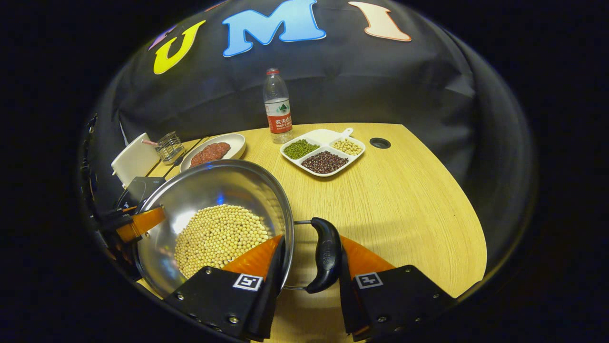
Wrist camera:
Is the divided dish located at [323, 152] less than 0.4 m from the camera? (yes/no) Yes
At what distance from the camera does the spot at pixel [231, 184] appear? 0.23 m
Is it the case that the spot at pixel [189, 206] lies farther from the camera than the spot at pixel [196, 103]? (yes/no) No
